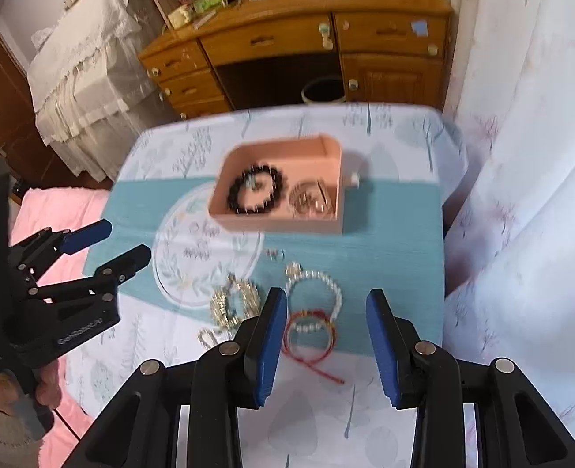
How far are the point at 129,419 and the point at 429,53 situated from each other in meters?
0.945

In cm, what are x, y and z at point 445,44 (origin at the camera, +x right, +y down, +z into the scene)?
(44.7, -57.3, 55.7)

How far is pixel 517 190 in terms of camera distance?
32.8cm

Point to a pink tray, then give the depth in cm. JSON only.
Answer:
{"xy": [269, 225], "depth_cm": 36.5}

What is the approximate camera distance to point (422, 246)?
307 mm

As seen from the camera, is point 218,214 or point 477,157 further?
point 477,157

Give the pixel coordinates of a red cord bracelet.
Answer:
[309, 336]

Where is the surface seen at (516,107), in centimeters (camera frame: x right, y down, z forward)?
(31.0, -18.0, 24.5)

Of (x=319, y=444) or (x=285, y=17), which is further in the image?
(x=285, y=17)

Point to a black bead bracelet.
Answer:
(255, 195)

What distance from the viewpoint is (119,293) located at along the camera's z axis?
418 millimetres

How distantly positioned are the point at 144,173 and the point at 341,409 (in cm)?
57.0

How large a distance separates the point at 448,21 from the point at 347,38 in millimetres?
319

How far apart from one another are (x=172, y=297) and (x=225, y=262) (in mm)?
105

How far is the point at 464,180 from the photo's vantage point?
53.5cm

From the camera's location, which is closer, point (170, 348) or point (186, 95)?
point (170, 348)

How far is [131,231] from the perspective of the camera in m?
0.470

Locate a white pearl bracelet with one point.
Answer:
[313,294]

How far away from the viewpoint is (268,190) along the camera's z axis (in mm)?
406

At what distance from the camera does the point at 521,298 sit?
0.752 feet

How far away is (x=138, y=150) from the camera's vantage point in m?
0.587
